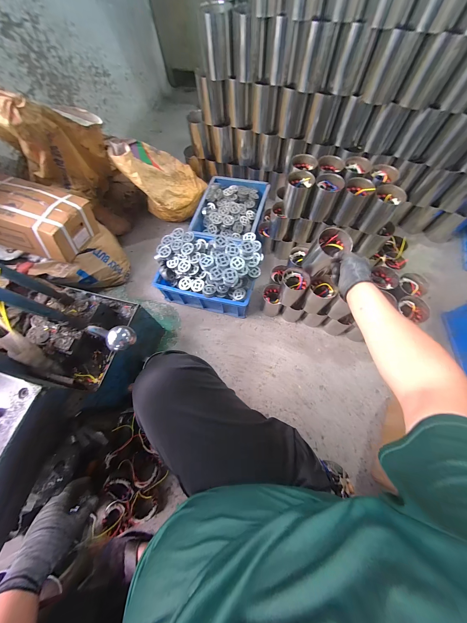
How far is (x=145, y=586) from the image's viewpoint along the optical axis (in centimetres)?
28.2

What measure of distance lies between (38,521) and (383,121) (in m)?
1.52

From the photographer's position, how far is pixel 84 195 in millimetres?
962

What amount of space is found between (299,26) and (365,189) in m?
0.57

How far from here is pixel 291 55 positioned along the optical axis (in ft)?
2.55

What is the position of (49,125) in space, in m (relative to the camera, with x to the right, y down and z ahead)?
(-0.577, -0.582, 0.680)

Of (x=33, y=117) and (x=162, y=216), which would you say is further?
(x=162, y=216)

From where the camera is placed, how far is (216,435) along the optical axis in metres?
0.39

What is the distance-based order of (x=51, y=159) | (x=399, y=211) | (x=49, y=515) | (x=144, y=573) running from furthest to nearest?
(x=399, y=211) → (x=51, y=159) → (x=49, y=515) → (x=144, y=573)

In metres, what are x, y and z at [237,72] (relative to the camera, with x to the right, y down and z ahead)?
(0.015, -0.956, 0.868)

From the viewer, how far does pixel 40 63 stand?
1.00 metres

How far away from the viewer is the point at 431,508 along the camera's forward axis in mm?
183

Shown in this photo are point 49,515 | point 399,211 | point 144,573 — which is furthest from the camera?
point 399,211

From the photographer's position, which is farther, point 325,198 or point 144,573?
point 325,198

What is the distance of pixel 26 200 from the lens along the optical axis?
2.570ft

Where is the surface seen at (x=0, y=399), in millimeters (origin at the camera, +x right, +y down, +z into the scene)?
(-478, 180, 445)

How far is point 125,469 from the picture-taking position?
703 mm

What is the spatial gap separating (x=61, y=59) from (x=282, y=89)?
1.14 meters

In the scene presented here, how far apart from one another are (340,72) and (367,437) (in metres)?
1.30

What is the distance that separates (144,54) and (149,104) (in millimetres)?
274

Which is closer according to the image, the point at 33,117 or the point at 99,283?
the point at 33,117

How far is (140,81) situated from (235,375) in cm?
217.7

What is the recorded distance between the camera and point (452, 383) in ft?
1.07
